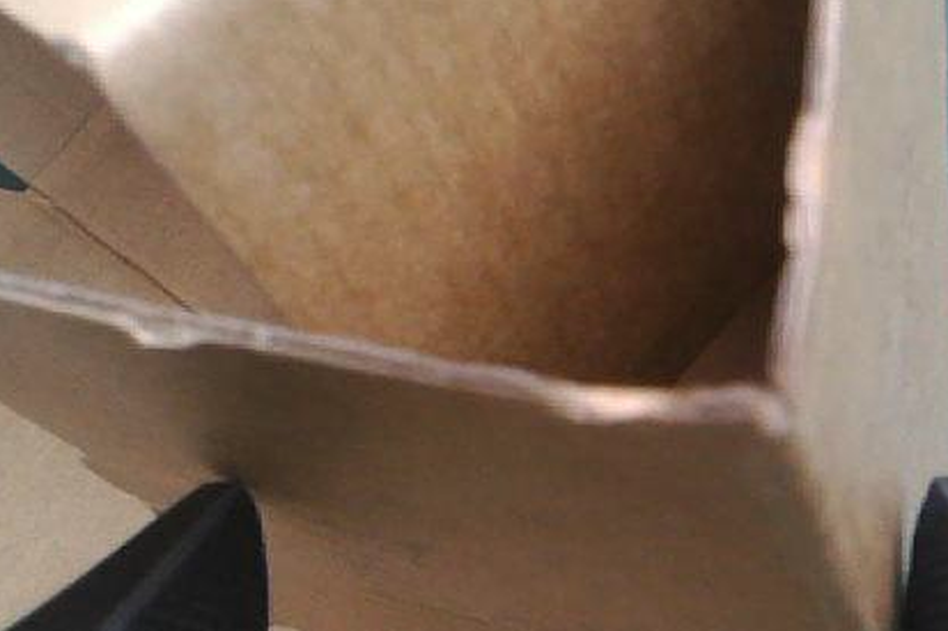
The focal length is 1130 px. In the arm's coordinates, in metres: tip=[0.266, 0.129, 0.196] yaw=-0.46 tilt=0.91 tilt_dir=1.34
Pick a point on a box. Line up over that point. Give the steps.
Box: pixel (478, 453)
Spot straight below the gripper: (576, 560)
Offset right in the picture ≈ 0.002 m
Offset up in the picture ≈ -0.002 m
Picture right, in the arm's axes = (cos(yaw), sin(yaw)) = (cos(-0.46), sin(-0.46)) = (0.896, -0.444)
Picture up, in the arm's axes = (-sin(yaw), cos(yaw)) = (0.444, 0.896)
Move = offset right × picture right + offset up × picture up = 0.002 × (0.896, -0.444) + (-0.002) × (0.444, 0.896) = (0.001, -0.003) m
New position = tip + move = (0.266, 0.129) + (0.001, -0.003) = (0.267, 0.126) m
Distance to move = √(0.001² + (-0.003)²) = 0.003 m
Lined up already (within 0.02 m)? 0.003 < 0.02, so yes
